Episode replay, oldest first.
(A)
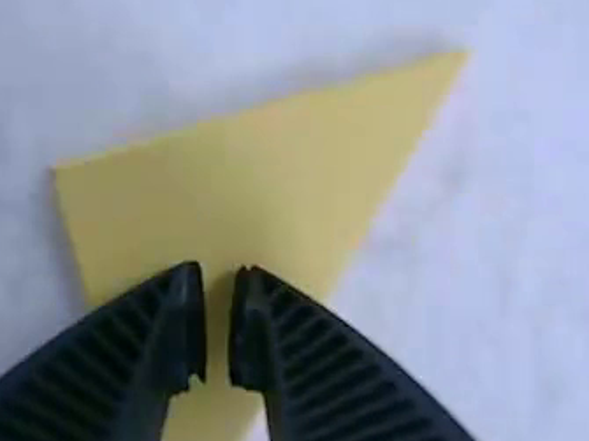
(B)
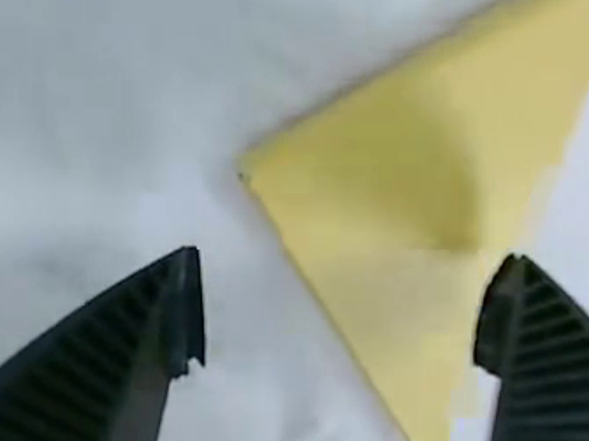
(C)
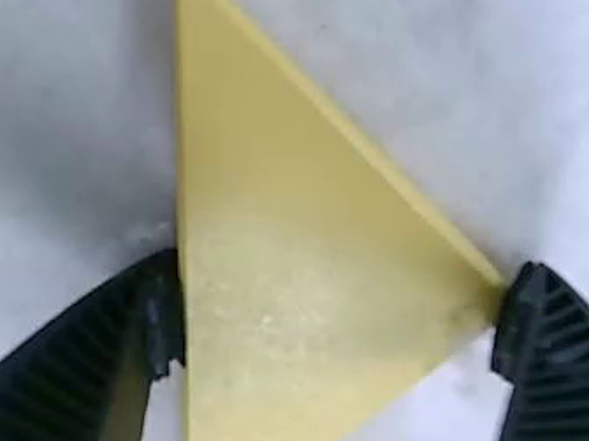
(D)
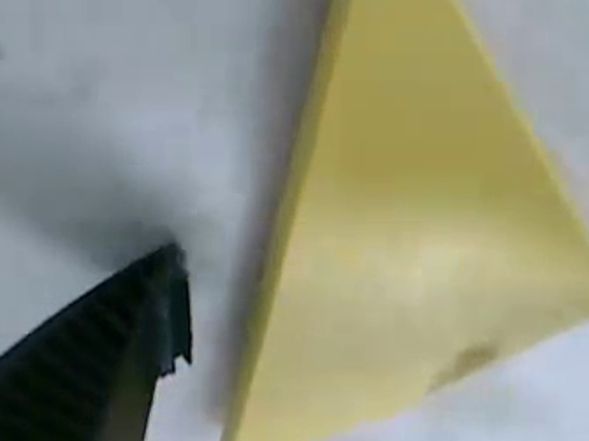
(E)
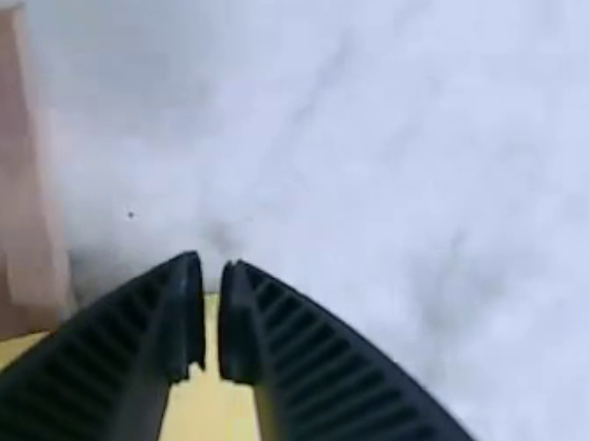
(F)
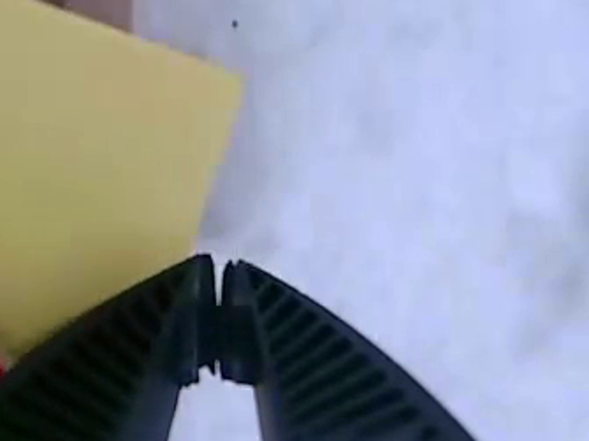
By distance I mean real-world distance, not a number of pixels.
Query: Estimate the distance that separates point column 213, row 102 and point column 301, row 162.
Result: Straight line: 0.018 m.
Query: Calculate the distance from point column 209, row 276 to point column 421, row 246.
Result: 0.037 m
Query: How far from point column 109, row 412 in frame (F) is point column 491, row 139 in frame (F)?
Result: Straight line: 0.074 m.
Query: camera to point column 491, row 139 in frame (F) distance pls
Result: Somewhere near 0.132 m.
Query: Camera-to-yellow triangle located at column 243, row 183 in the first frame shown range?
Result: Depth: 0.145 m.
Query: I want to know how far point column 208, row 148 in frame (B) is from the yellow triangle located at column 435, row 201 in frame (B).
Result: That's roughly 0.045 m.
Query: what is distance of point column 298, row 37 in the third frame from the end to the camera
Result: Estimated at 0.109 m.
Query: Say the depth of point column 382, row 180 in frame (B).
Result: The camera is 0.152 m from point column 382, row 180 in frame (B).
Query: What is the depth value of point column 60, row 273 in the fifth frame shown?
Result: 0.161 m from the camera.
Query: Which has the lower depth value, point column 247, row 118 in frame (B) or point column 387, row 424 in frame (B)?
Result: Point column 247, row 118 in frame (B), I think.
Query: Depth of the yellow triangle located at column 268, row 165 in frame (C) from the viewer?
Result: That's 0.116 m.
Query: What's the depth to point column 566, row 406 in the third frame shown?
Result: 0.098 m from the camera.
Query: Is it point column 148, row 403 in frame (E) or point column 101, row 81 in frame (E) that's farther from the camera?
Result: Point column 101, row 81 in frame (E) is the more distant one.
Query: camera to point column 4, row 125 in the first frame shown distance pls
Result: Around 0.139 m.
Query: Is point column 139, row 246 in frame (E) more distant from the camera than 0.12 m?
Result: yes
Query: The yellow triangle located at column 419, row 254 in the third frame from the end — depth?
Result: Close to 0.126 m.
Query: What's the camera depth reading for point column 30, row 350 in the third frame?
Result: Close to 0.100 m.
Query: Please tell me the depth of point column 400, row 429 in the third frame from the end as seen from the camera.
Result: Point column 400, row 429 in the third frame from the end sits about 0.147 m away.
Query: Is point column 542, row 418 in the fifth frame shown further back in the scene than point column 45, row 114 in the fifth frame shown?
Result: yes
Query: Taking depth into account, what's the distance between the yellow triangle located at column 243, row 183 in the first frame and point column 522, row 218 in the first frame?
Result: The distance is about 0.053 m.
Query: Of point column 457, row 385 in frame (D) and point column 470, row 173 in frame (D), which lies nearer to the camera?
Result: point column 470, row 173 in frame (D)
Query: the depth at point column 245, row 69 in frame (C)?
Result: Around 0.107 m.
